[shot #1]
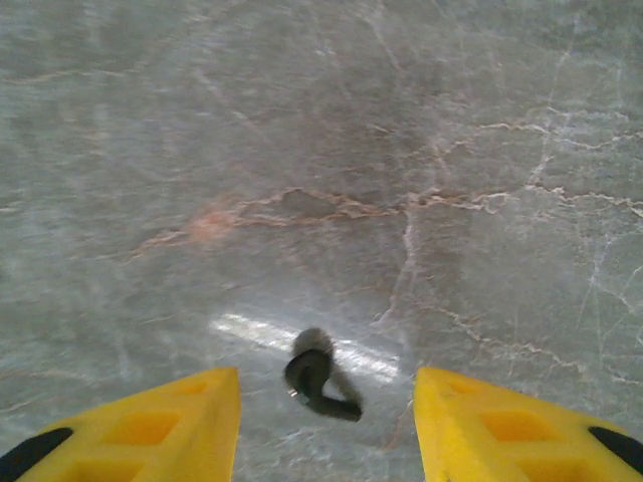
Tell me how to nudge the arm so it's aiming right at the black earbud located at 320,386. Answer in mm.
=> left 2; down 31
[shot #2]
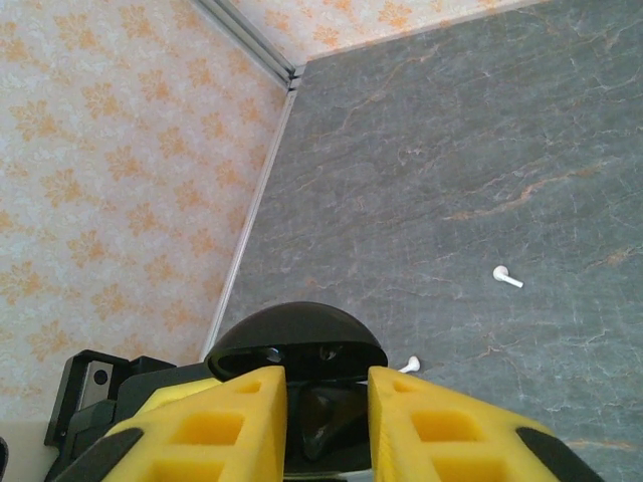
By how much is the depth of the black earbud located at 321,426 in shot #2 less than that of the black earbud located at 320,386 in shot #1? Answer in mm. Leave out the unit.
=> 36
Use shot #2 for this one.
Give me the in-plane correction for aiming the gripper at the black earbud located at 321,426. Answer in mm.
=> left 1; down 12
